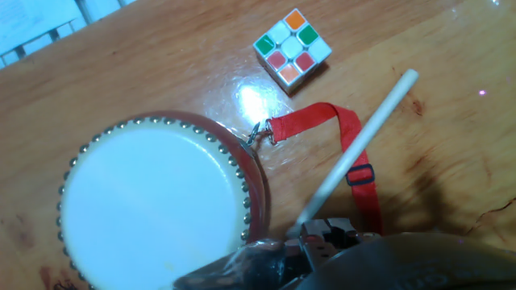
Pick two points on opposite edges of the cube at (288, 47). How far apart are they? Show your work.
Real size ≈ 5.7 cm
Edge pixels: (272, 28), (311, 73)
Size in the image = sqrt((311 - 272)^2 + (73 - 28)^2) = 60 px
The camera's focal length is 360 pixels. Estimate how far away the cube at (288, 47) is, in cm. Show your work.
Depth = focal length * real size / size in the image = 360 * 5.7 / 60 = 34.2 cm
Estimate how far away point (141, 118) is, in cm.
30.8
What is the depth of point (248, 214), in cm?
30.2
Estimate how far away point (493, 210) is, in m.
0.399
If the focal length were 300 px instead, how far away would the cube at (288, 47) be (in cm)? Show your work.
Depth = focal length * real size / size in the image = 300 * 5.7 / 60 = 28.5 cm
